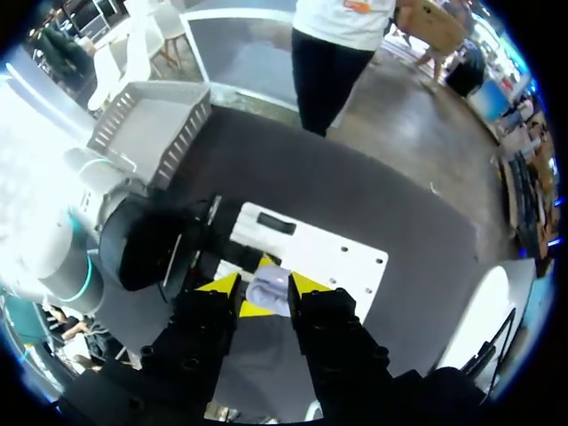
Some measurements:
> I'm trying to tell which is farther from the camera, the spot at pixel (214,130) or the spot at pixel (263,104).
the spot at pixel (263,104)
> What's the range from the camera to the spot at pixel (152,155)? No need to be exact.
37 centimetres
> Say the depth of the spot at pixel (255,62). No need to be exact.
114 centimetres
> At what distance from the camera does the spot at pixel (302,360) appear? No need to be exact.
27 centimetres
> The spot at pixel (406,151) is it farther from camera than the spot at pixel (397,205)?
yep
> How far apart are the spot at pixel (214,130) and the spot at pixel (263,104) in real space, point to point? No need to be exact.
107 centimetres
> Taking depth into account, what's the distance between the spot at pixel (255,62) and the spot at pixel (302,360)? No need to be exact.
168 centimetres
> Estimate the real-world distance between the spot at pixel (406,151) and the spot at pixel (152,155). No need to be exact.
154 centimetres
